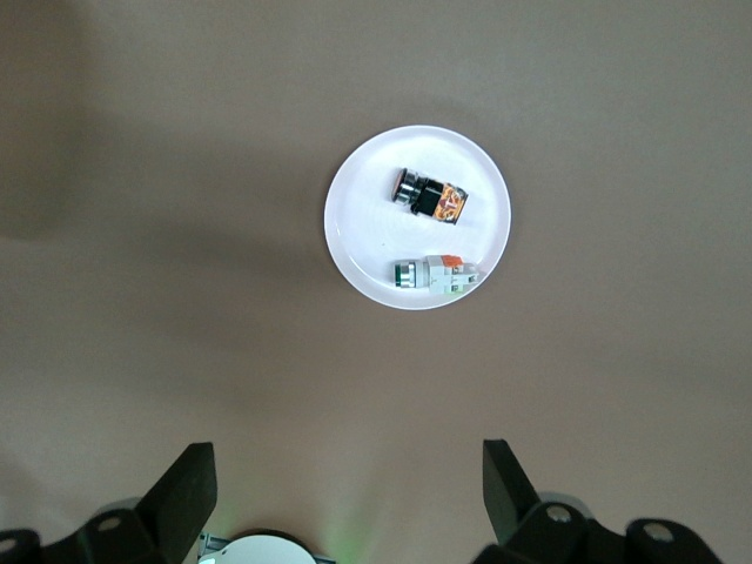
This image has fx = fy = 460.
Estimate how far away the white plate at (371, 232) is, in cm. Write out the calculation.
Physical span: about 18.4 cm
Edge pixels: (324, 217), (510, 217)
Span in the image = 510 - 324 = 186 px
Depth = focal length * physical span / span in the image = 460 * 18.4 / 186 = 45.5 cm
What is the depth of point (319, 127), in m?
0.437
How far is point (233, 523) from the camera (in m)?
0.597
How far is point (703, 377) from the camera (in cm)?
52.0
